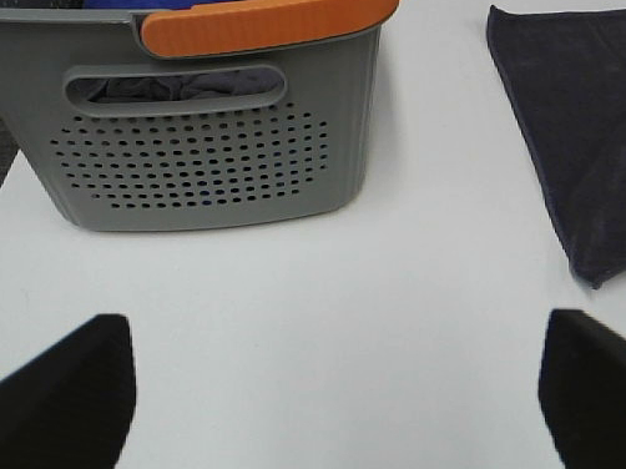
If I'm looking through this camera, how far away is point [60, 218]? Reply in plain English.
The camera sees point [60, 218] at a depth of 46.8 cm.

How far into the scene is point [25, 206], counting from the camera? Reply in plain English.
Measured from the camera, point [25, 206] is 47.5 cm away.

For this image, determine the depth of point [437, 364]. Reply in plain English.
In camera coordinates, point [437, 364] has a depth of 38.9 cm.

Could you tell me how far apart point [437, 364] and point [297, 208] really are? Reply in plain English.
Point [437, 364] and point [297, 208] are 14.5 cm apart.

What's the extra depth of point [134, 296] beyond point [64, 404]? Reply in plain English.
Relative to the camera, point [134, 296] is deeper than point [64, 404] by 33.0 cm.

